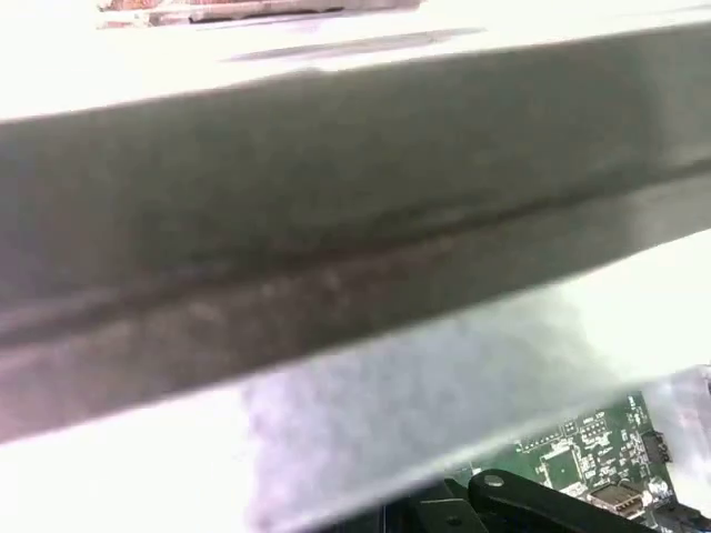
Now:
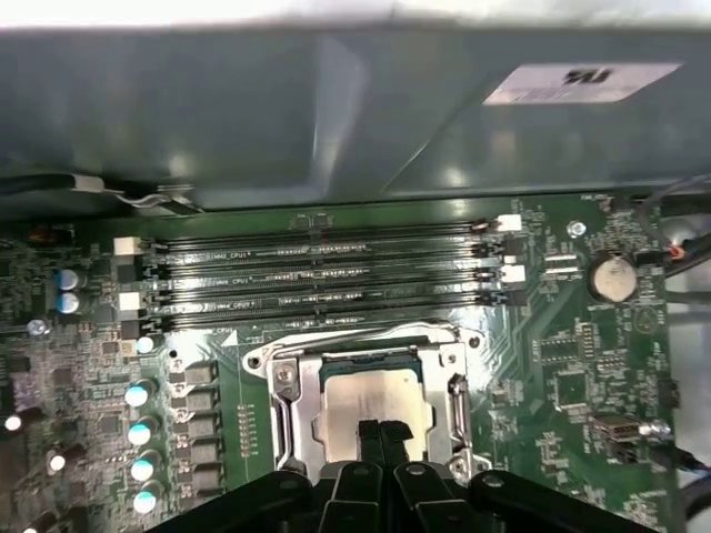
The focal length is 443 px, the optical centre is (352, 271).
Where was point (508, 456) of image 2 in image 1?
out of view
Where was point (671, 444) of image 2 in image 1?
[673, 501]
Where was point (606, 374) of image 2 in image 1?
[591, 444]
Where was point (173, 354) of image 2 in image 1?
out of view
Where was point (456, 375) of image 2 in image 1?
hidden
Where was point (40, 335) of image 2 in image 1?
out of view
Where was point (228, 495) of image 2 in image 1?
on the gripper
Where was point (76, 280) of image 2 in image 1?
out of view
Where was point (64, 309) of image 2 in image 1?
out of view
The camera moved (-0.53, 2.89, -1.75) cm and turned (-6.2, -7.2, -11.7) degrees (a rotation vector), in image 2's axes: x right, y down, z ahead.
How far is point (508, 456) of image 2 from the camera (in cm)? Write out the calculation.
Same point in image 1: out of view, so can't triangulate
Estimated depth: about 19.4 cm
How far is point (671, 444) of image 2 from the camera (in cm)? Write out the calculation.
Same point in image 1: (673, 501)
Lens distortion: small
Corrected for the turn = (673, 501) rotated by (6.2, 7.2, 11.7) degrees = (690, 529)
Shift in y = 529 - 444 = 85 px
Pixels from centre = 529 - 271 = 258 px
Depth = (focal length * move down - pixels from centre * move ahead) / shift = (443 * 2.89 - 258 * (-1.75)) / 85 = (1280.27 - (-451.5)) / 85 = 1731.77 / 85 = 20.4 cm
